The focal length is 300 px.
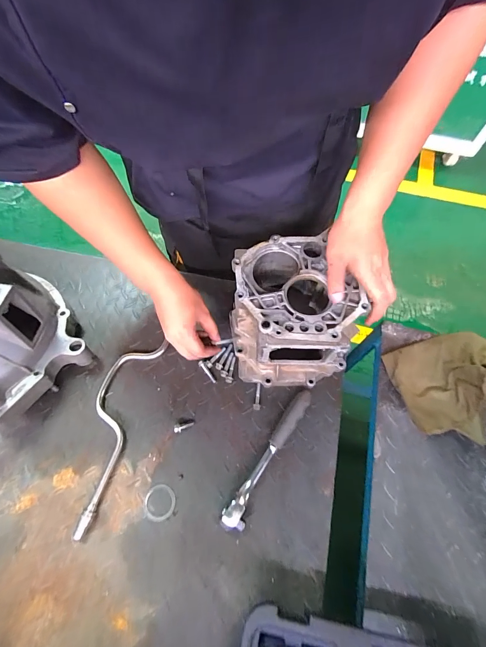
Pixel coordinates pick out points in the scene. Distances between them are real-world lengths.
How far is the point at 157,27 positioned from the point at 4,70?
115 millimetres

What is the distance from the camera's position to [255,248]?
458mm

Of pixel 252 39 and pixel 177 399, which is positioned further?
pixel 177 399

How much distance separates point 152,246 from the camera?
1.448 feet

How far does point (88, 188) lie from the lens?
1.290ft

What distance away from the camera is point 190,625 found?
0.422 m

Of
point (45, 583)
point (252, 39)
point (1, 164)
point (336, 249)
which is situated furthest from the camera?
point (45, 583)

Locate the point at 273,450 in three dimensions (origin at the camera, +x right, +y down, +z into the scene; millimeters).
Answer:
(49, 206, 491)

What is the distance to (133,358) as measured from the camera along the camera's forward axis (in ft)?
1.895

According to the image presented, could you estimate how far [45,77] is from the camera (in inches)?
8.52

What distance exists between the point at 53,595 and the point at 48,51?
0.638 m

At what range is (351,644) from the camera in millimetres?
389

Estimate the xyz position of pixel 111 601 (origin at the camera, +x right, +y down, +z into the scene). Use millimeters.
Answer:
(-189, 400, 437)

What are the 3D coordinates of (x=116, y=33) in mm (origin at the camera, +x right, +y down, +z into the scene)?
(-81, -185, 194)

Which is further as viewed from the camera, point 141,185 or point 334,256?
point 141,185

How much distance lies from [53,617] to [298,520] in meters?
0.373

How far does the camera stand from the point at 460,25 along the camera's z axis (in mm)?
300

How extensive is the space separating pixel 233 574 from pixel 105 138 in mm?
577

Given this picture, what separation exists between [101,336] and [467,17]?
26.32 inches

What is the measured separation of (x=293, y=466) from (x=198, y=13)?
55.1 cm

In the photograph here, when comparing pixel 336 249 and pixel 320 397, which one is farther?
pixel 320 397

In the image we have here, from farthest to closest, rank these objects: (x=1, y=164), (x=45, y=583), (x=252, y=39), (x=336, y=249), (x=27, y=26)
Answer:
(x=45, y=583), (x=336, y=249), (x=1, y=164), (x=252, y=39), (x=27, y=26)

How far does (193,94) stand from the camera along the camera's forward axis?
23.7 cm
